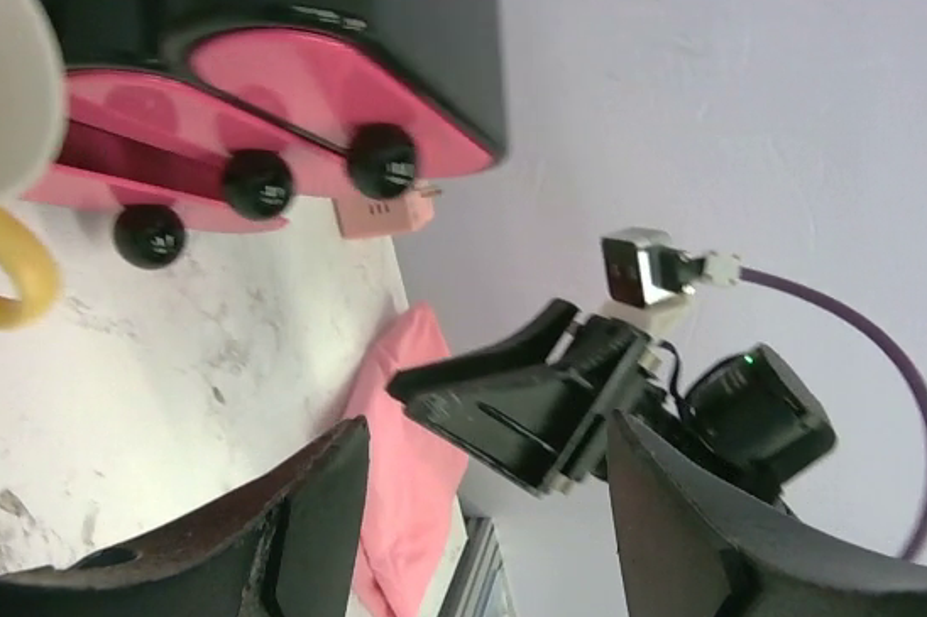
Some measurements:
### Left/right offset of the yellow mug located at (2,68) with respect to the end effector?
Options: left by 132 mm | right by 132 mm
left by 132 mm

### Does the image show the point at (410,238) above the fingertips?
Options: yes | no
yes

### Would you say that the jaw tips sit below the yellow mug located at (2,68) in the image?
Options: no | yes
yes

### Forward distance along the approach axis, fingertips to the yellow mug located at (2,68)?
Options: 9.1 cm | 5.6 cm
9.1 cm

